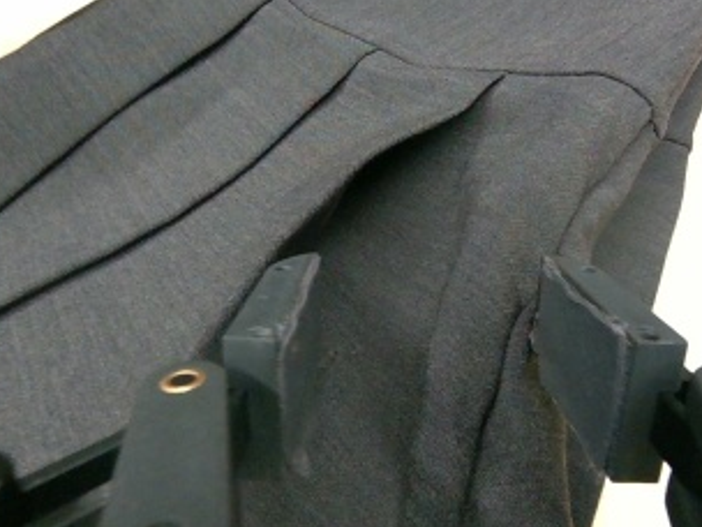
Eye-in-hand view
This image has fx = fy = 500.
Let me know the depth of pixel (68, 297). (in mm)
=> That's 142 mm.
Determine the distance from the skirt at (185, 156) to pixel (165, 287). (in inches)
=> Approximately 2.4 in.
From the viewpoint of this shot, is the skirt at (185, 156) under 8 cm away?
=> No.
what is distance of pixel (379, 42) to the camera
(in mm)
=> The camera is 197 mm from pixel (379, 42).
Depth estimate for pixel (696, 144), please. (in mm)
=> Its depth is about 160 mm.
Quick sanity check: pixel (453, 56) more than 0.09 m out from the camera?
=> Yes.
